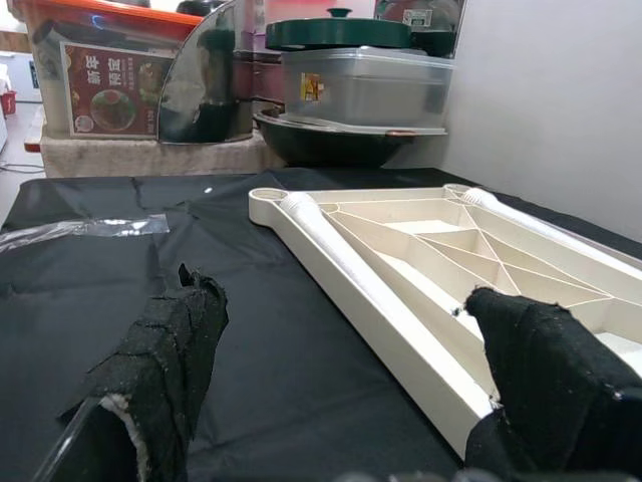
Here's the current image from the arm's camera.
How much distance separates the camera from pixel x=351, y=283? The camera is 339 mm from pixel x=351, y=283.
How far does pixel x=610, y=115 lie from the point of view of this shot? Maybe 638 mm.
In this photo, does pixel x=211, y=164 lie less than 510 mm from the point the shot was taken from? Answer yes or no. no
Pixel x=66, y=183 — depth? Pixel x=66, y=183 sits about 604 mm away.
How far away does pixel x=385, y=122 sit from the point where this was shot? Maybe 804 mm.
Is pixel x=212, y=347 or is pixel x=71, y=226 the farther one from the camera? Pixel x=71, y=226.
